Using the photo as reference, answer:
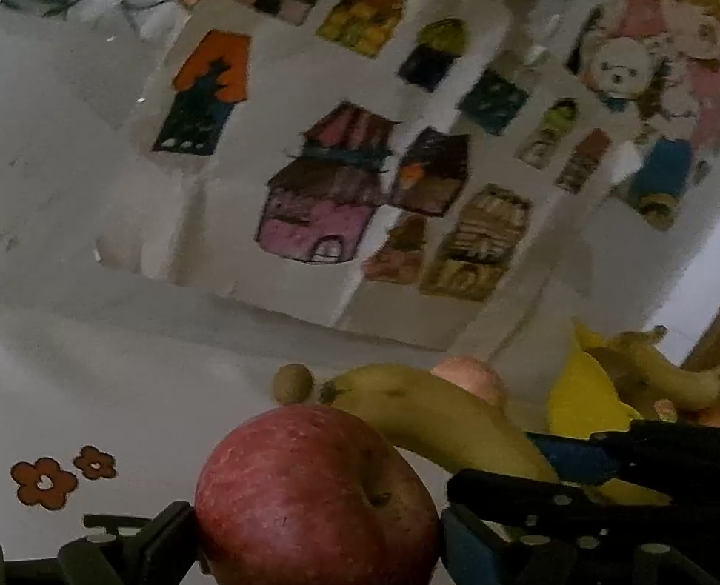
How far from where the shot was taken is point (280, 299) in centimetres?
38.3

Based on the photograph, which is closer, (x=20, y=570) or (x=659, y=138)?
(x=20, y=570)

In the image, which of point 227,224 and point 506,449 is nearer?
point 506,449

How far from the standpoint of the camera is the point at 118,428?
27.1 centimetres

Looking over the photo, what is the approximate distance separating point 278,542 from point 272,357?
0.955ft

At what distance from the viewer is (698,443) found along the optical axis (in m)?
0.203

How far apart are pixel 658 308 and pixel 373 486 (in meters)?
0.603

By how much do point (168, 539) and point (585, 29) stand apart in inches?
16.76

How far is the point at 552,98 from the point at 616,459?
0.918 ft

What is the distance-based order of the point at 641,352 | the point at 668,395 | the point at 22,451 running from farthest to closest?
the point at 641,352, the point at 668,395, the point at 22,451

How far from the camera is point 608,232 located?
50.2 cm

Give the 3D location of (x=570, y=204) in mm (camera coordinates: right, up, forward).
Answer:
(183, 81, 459)

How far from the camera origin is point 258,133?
0.325m

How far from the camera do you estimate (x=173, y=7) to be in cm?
26.3

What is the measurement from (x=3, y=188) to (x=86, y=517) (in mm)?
197

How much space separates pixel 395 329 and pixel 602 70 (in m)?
0.278

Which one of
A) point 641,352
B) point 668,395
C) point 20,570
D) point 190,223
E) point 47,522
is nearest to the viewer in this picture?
point 20,570

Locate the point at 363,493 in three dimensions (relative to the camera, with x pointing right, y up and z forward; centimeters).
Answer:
(0.1, -5.0, 13.2)

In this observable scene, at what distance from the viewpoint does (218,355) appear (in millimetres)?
372

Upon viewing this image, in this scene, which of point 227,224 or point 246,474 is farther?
point 227,224

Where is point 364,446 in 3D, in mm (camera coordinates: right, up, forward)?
(1, -40, 142)

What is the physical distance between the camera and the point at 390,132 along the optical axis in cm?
35.6

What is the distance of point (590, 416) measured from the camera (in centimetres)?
45.5
